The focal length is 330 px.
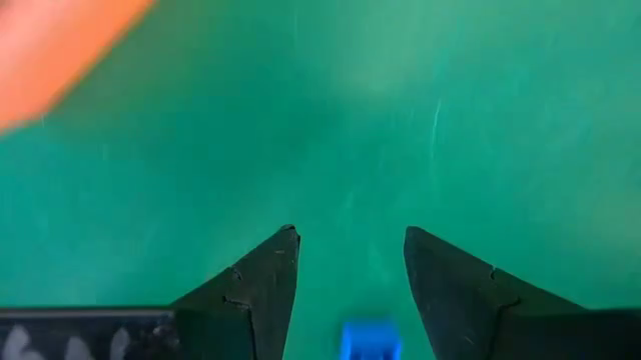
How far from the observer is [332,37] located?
164 mm

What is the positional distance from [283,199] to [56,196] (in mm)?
117

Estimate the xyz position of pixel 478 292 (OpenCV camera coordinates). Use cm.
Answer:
(3.1, 2.2, 6.5)

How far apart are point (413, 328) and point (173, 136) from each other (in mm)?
197

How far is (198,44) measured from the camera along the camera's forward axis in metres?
0.15

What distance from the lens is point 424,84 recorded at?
17.8cm

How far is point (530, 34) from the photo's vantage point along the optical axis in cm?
17.9

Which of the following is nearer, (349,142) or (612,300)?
(349,142)

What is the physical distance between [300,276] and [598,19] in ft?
0.75

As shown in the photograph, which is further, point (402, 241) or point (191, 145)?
point (402, 241)

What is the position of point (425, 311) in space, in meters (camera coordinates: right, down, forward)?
(0.028, 0.036, 0.090)

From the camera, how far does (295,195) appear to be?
18.5cm

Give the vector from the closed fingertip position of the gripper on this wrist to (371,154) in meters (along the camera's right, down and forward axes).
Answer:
(0.017, -0.035, 0.076)

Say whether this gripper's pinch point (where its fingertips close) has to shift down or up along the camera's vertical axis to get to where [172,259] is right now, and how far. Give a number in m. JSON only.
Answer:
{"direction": "down", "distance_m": 0.025}

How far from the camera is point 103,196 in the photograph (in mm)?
169

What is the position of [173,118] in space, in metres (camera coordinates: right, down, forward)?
(-0.076, -0.033, 0.164)

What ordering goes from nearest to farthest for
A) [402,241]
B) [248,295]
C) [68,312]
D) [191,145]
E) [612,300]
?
[68,312], [248,295], [191,145], [402,241], [612,300]

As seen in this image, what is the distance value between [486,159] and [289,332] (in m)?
0.17

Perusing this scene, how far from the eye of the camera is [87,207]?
0.17m

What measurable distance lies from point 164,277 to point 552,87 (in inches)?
9.97

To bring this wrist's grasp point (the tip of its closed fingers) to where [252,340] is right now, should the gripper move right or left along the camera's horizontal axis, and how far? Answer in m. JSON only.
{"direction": "left", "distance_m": 0.023}

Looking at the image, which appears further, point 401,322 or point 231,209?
point 401,322

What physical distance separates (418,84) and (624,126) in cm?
14.4

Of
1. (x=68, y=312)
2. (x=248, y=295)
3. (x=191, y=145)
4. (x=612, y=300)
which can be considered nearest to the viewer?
(x=68, y=312)

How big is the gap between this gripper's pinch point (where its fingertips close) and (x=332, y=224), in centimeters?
8.4

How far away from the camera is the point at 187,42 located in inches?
6.08

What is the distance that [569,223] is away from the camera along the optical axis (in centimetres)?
22.0
